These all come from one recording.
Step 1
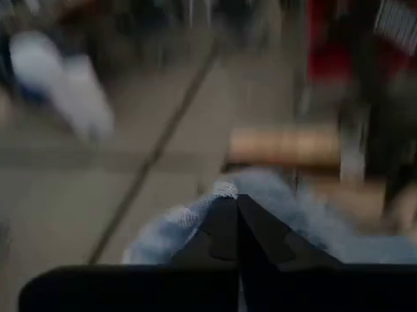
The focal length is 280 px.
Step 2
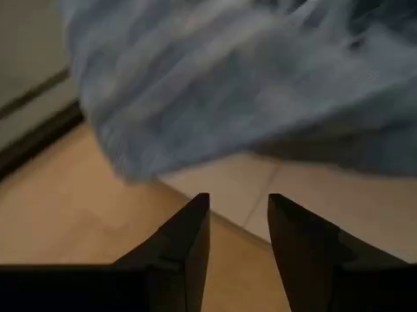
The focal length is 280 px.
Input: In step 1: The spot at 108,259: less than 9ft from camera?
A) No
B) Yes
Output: B
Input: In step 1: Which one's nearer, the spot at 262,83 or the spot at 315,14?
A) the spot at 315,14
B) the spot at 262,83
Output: A
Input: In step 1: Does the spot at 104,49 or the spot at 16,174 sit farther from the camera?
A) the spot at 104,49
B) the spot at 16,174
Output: A
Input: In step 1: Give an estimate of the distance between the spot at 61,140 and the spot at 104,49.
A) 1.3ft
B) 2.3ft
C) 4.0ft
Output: C
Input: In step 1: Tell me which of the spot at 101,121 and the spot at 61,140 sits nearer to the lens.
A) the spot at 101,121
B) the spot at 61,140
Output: A
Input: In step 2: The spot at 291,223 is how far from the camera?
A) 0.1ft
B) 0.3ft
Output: B
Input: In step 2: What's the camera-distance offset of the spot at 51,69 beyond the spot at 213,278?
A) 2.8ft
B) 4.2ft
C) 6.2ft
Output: B
